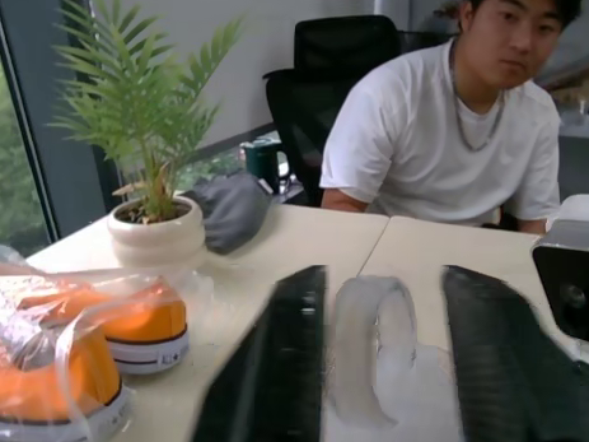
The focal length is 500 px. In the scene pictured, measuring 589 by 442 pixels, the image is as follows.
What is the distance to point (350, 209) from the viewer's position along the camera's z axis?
3.127 ft

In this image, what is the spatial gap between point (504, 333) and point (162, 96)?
42.7cm

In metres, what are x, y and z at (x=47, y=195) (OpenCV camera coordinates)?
(-0.475, -0.049, 1.016)

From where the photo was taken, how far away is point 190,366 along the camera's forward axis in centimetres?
40.7

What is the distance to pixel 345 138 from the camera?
95.9 centimetres

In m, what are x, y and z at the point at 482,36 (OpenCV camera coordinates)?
(0.334, -0.329, 0.883)

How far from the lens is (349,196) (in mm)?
951

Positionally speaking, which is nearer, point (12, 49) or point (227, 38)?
point (227, 38)

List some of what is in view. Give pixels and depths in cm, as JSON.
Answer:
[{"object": "seated person", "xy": [463, 129], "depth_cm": 97.6}]

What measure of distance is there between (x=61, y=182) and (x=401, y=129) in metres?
0.649

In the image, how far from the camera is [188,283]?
0.412 metres

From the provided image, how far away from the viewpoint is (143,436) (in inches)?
13.48

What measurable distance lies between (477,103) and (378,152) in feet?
0.731

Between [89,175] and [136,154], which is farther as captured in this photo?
[89,175]

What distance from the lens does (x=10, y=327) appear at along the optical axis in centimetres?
34.1

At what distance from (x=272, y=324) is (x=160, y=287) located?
1.056ft

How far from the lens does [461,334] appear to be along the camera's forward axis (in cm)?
8.3
